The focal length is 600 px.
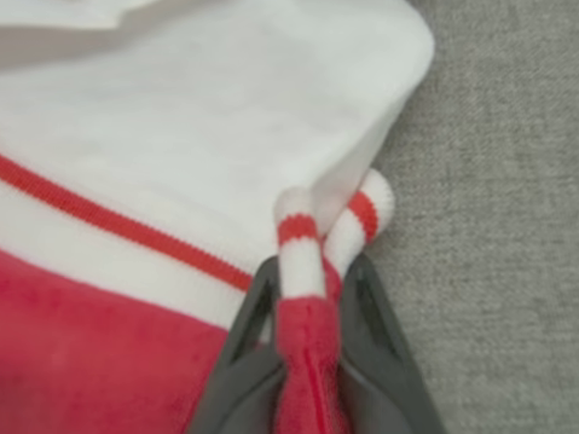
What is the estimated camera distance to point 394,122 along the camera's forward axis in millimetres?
116

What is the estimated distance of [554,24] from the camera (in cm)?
12.9

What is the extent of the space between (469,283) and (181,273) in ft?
0.151

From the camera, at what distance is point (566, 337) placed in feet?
0.287

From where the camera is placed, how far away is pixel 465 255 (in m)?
0.097

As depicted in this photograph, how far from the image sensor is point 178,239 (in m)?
0.100

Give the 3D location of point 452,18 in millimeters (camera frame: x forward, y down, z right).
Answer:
(134, -45, 37)

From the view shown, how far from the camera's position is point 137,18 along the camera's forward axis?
11.3 cm

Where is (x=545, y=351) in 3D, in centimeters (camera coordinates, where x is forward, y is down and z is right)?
(8.7, 2.0, 3.8)

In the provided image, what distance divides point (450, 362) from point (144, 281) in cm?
4.9

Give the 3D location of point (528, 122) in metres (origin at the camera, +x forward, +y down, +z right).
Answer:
(0.113, -0.018, 0.046)

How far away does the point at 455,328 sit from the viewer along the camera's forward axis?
3.56 inches

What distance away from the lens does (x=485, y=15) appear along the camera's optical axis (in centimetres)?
13.3

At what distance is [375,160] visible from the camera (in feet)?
0.362
